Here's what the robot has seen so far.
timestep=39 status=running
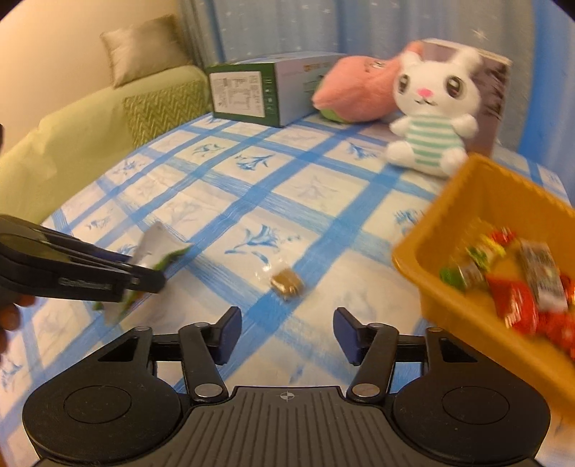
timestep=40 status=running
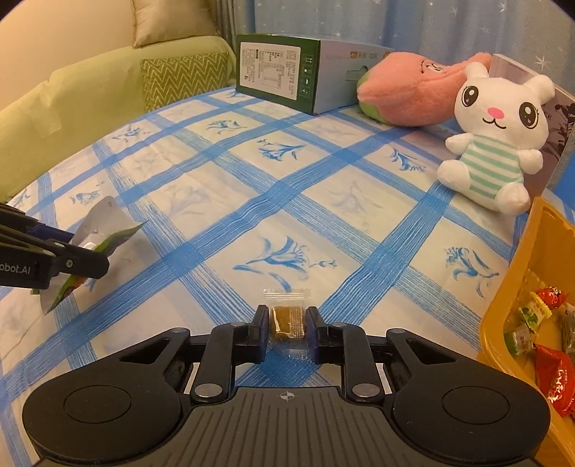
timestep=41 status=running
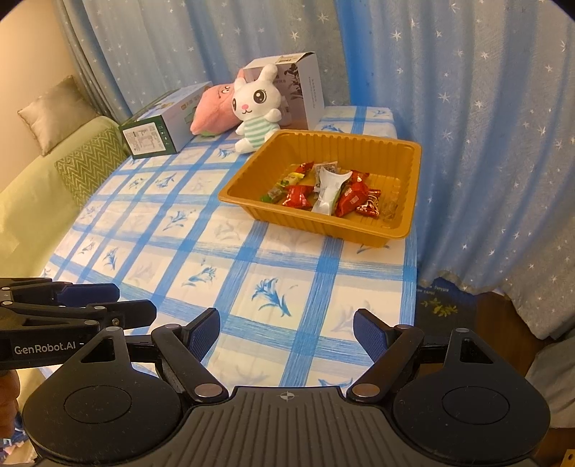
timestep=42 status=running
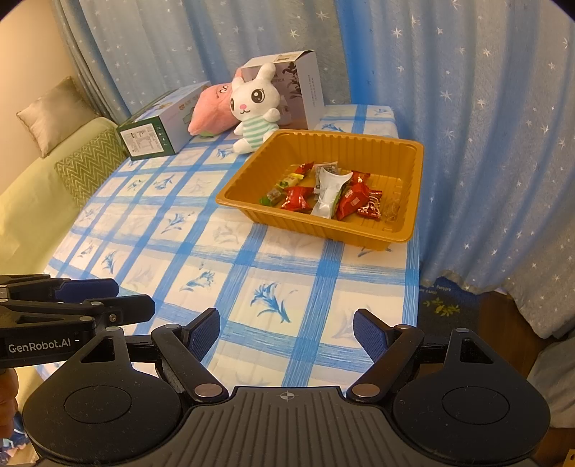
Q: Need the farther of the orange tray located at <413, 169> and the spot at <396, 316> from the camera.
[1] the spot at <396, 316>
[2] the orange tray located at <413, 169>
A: 2
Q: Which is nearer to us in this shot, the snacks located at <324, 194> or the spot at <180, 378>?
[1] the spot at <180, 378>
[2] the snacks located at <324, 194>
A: 1
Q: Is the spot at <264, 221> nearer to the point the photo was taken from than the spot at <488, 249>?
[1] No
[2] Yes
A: 2
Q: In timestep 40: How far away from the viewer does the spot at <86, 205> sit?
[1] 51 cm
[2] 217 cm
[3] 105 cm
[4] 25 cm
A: 4
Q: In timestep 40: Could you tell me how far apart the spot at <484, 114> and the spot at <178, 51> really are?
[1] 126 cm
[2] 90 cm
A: 1
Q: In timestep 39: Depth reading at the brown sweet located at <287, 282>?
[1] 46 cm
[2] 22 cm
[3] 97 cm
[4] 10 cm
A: 2
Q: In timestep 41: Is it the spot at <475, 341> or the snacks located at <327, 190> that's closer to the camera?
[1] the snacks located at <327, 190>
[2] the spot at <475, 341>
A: 2
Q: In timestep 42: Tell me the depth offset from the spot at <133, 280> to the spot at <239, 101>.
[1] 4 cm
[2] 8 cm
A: 2
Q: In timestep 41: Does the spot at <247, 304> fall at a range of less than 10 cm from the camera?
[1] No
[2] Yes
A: 1
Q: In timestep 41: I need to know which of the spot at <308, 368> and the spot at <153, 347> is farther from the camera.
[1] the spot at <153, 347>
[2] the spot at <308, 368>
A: 2
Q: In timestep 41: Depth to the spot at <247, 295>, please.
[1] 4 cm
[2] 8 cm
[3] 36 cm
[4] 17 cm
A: 3
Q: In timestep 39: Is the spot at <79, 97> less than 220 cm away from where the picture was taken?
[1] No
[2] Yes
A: 2
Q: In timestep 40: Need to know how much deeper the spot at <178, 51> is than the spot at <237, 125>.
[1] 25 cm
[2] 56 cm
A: 2
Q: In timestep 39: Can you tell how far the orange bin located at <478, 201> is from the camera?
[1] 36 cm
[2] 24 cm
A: 2
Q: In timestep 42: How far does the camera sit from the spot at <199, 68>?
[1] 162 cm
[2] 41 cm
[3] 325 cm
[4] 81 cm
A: 4
